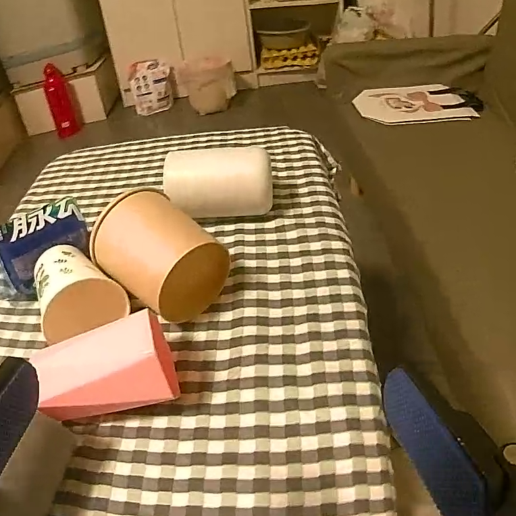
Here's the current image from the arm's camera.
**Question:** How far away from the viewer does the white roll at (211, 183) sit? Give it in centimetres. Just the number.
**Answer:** 39.4

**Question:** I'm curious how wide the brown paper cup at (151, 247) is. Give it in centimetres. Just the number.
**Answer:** 7.2

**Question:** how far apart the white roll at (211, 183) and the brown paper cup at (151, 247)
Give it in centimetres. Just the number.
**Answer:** 11.8

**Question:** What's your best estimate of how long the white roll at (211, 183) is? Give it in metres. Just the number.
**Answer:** 0.104

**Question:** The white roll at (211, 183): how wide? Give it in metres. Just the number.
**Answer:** 0.068

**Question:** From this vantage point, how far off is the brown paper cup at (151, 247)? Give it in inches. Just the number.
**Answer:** 11.9

